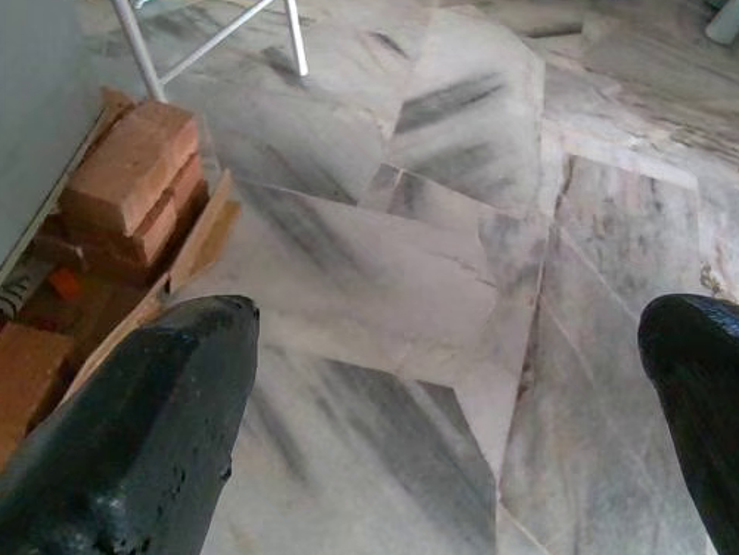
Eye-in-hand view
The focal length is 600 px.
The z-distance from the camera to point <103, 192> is 80 centimeters.
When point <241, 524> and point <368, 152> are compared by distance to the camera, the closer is point <241, 524>.
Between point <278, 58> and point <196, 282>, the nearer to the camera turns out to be point <196, 282>.
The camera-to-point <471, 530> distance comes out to 81 centimeters.
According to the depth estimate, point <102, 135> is 85 centimeters from the camera.
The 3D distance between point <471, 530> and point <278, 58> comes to 104 centimeters.
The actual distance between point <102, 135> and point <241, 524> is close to 56 centimeters.
